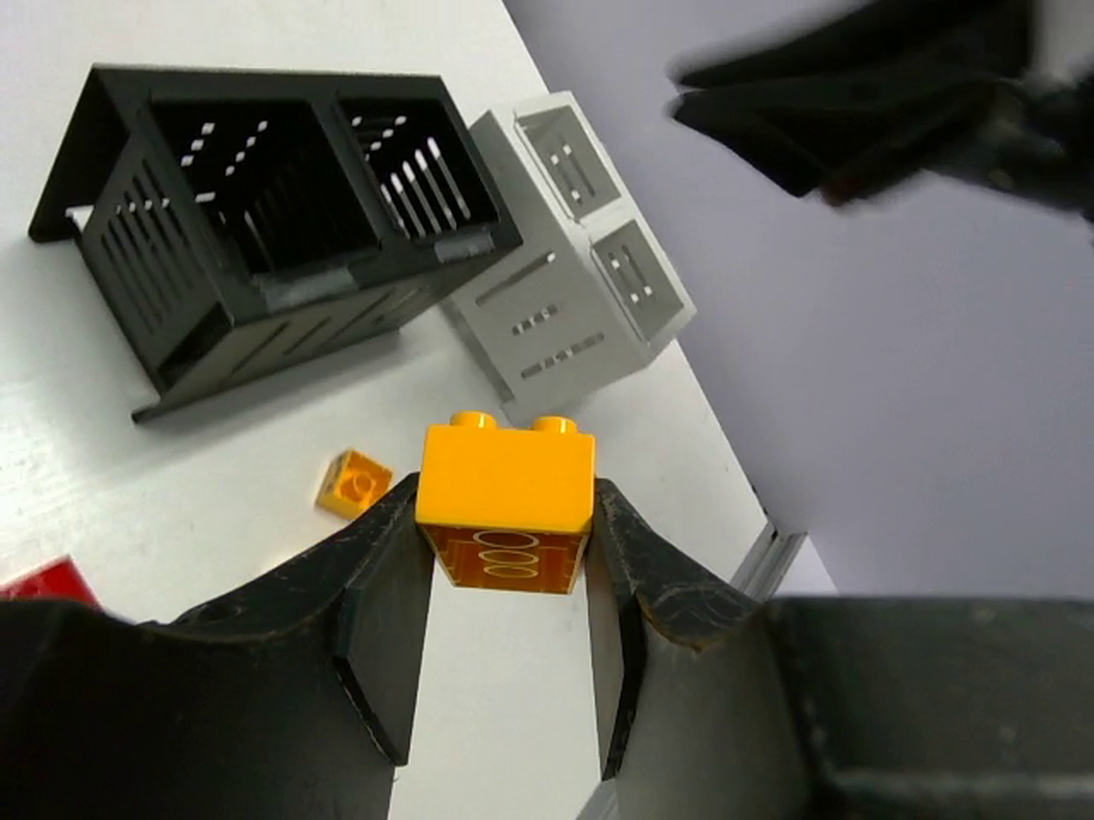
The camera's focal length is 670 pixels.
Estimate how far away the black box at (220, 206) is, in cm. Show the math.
Real span: about 20.6 cm
Edge pixels: (83, 256), (461, 119)
Span in the image = sqrt((461 - 83)^2 + (256 - 119)^2) = 402 px
Depth = focal length * real span / span in the image = 670 * 20.6 / 402 = 34.3 cm
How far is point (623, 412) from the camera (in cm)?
63.1
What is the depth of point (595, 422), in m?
0.598
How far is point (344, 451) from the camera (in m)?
0.396
